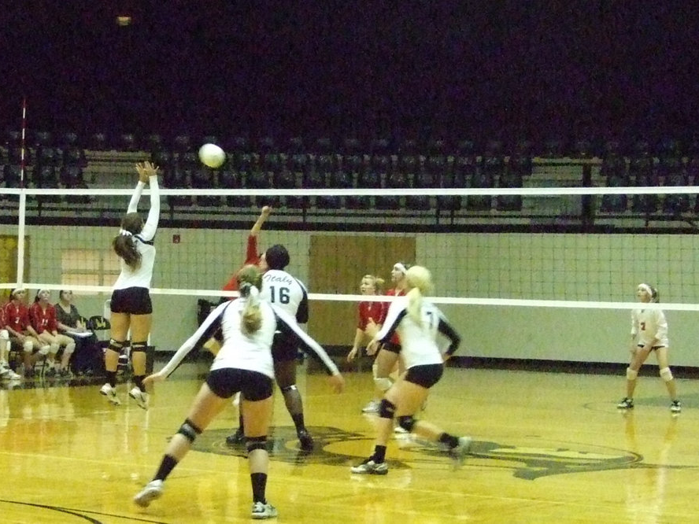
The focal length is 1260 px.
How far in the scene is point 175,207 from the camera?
75.5 ft

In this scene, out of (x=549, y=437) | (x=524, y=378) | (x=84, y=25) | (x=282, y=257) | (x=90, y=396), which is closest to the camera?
(x=282, y=257)

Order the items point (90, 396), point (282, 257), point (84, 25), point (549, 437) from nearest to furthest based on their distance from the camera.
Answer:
point (282, 257)
point (549, 437)
point (90, 396)
point (84, 25)

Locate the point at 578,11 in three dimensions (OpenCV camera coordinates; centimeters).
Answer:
(427, -467, 2345)

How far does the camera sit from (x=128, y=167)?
23.8 meters

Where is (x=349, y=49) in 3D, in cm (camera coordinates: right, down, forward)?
(1, -428, 2538)

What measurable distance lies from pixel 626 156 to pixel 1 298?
37.2ft

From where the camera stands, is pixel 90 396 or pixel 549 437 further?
pixel 90 396

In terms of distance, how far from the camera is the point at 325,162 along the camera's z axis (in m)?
23.4

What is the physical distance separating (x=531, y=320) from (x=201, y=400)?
16.0 meters

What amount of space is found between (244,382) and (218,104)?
744 inches

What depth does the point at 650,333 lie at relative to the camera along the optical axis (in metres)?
15.2

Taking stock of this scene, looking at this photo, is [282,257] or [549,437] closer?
[282,257]

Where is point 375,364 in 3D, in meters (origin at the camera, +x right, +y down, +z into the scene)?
(0.26, 1.05, 12.89)

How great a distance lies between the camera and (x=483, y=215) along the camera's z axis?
22.6 metres

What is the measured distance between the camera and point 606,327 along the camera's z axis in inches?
869

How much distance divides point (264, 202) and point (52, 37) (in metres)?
5.99

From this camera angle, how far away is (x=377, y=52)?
83.3 ft

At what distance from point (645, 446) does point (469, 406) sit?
403 centimetres

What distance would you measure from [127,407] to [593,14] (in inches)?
520

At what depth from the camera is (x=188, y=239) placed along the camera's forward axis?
22.5 meters

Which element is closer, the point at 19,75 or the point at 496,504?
the point at 496,504

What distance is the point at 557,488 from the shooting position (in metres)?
8.76
